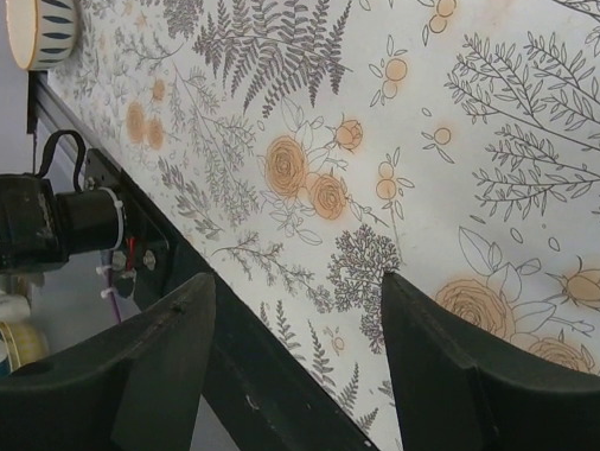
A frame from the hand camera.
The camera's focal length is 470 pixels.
Prompt: Give me the range from the camera to the striped bowl at (40, 12). [m] Number only.
Response: 0.464

Prompt: Which one is more in the foreground, the spot at pixel (254, 385) or the spot at pixel (518, 226)?
Response: spot at pixel (518, 226)

Prompt: What's the depth of the spot at pixel (366, 133) in this frame (m)? Number only.
Response: 0.253

Prompt: what depth is the spot at pixel (280, 25) at
[m] Number only.
Response: 0.290

Prompt: I'd like the distance from the camera to the spot at pixel (217, 141). [m] Number only.
Response: 0.354

Prompt: Range to the spot at pixel (84, 76) (m)? Number only.
Response: 0.524

